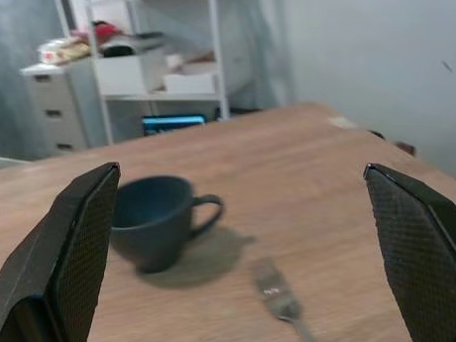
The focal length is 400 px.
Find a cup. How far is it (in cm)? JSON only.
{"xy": [152, 224], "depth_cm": 32.9}
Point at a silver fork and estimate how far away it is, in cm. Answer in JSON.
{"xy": [277, 295], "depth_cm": 31.3}
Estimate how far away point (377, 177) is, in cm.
10.3
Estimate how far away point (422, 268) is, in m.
0.08
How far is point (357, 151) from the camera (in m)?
0.52
